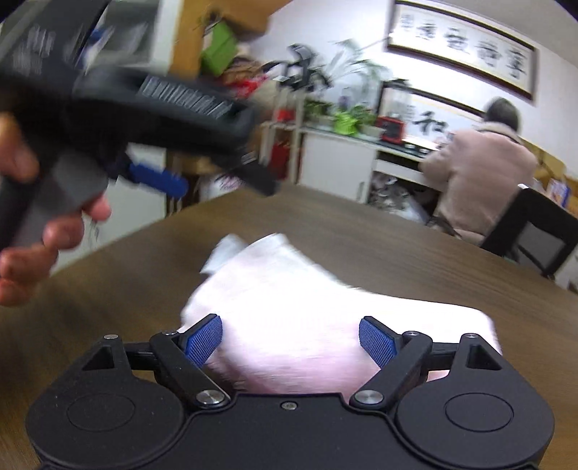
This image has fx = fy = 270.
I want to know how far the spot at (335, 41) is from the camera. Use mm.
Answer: That's 1608 millimeters.
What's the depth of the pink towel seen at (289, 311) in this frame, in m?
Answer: About 0.176 meters from the camera.
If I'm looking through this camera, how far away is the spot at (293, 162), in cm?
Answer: 136.9 centimeters from the camera.
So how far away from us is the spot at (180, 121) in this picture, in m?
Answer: Roughly 0.098 meters from the viewpoint.
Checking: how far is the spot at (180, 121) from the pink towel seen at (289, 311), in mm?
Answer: approx 130 millimeters
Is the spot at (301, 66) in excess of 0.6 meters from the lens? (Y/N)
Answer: Y.
